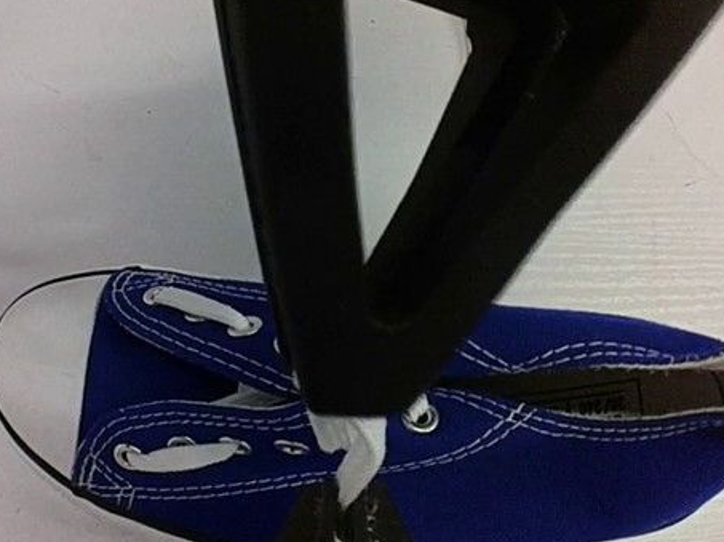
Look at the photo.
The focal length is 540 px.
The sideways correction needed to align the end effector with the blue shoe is 5.7 cm to the right.
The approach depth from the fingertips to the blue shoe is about 2.9 cm.
